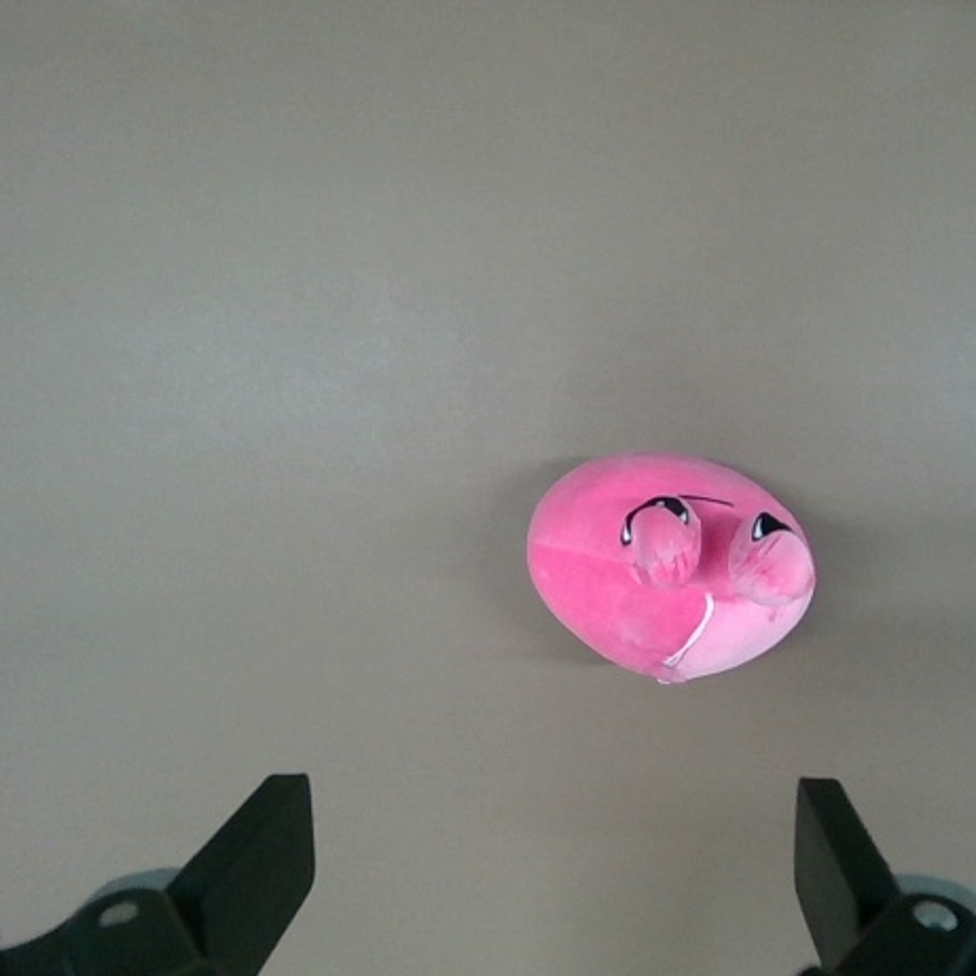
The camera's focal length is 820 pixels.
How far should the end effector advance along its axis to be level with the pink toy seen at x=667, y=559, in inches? about 10.7 in
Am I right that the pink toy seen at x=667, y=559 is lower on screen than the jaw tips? no
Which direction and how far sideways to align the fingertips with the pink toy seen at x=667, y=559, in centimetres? 4.3 cm to the right
